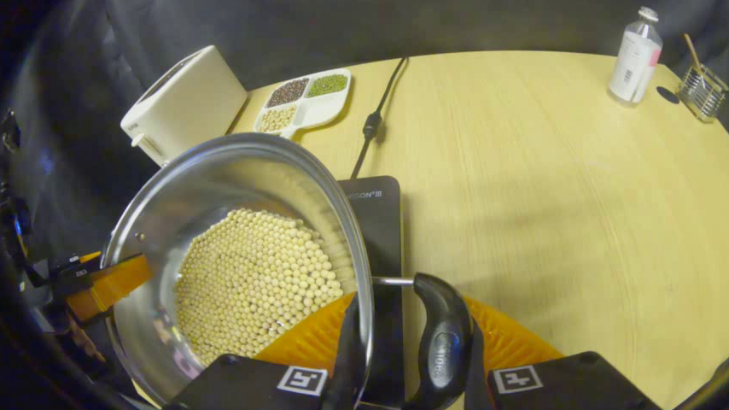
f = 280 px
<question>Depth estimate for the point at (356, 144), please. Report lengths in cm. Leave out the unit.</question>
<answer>34.1</answer>
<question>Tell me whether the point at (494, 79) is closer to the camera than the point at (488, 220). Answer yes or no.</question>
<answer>no</answer>
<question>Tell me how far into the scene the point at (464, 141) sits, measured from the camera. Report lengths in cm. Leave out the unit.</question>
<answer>30.0</answer>
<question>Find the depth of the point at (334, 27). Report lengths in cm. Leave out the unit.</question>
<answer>36.9</answer>
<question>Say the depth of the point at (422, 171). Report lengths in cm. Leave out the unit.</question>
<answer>29.6</answer>
